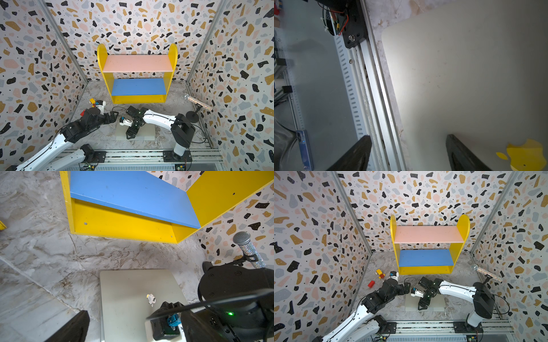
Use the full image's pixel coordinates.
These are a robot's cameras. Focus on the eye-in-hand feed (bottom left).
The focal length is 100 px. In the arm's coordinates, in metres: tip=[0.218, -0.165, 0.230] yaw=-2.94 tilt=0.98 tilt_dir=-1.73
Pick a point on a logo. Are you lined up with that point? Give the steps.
Logo: at (151, 299)
Spot straight below the gripper: (100, 309)
Offset right in the picture ≈ 0.175 m
Offset up in the picture ≈ 0.028 m
Picture right, in the arm's axes = (cos(yaw), sin(yaw)) = (cos(-2.94), sin(-2.94)) = (-0.980, -0.200)
Picture up, in the arm's axes = (-sin(yaw), cos(yaw)) = (0.200, -0.980)
Move = offset right × picture right + offset up × picture up = 0.175 × (-0.980, -0.200) + 0.028 × (0.200, -0.980) = (-0.166, -0.062) m
Target = tip + move = (0.218, -0.165) + (-0.166, -0.062) = (0.052, -0.227) m
Distance to move = √((-0.166)² + (-0.062)²) = 0.177 m
Lined up (within 0.02 m)? 0.177 ≥ 0.02, so no
